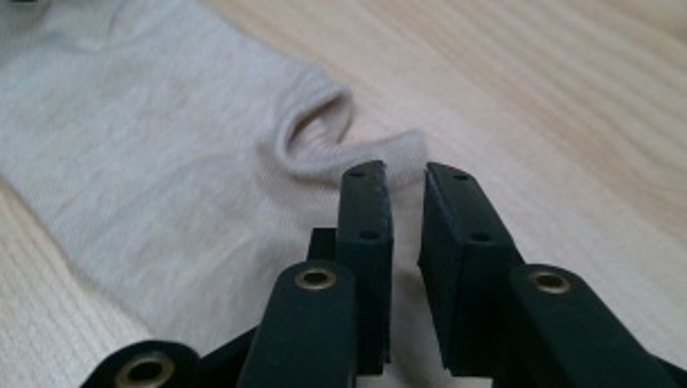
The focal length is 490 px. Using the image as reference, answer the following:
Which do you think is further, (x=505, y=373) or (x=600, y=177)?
(x=600, y=177)

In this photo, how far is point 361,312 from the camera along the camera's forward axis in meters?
0.073

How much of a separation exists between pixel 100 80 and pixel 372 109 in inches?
3.20

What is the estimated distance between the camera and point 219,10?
16.9 centimetres

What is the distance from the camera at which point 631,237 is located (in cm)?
12.3

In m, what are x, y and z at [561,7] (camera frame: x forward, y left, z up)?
(0.167, -0.077, 0.065)

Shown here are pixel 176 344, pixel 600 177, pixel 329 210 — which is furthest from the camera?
pixel 600 177

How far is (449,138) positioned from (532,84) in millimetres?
35

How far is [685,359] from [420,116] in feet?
0.295

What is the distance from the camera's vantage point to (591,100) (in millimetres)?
146

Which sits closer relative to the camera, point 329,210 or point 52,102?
point 329,210

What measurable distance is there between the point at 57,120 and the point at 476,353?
128mm

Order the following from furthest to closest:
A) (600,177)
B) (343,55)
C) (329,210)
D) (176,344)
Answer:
(343,55), (600,177), (329,210), (176,344)

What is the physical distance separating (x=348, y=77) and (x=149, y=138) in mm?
61

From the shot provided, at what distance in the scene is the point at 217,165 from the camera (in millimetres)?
131

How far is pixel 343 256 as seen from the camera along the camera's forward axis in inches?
2.90

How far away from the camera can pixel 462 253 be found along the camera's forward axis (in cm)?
7.1

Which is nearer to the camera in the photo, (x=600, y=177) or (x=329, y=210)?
(x=329, y=210)

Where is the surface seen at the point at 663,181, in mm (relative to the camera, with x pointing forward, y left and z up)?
(131, -89, 3)

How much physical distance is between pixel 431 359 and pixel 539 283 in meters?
0.042

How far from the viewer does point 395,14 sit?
0.546 feet

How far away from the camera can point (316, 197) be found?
11.1 cm

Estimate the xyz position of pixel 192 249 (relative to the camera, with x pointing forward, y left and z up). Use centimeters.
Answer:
(12.0, 3.6, -1.3)
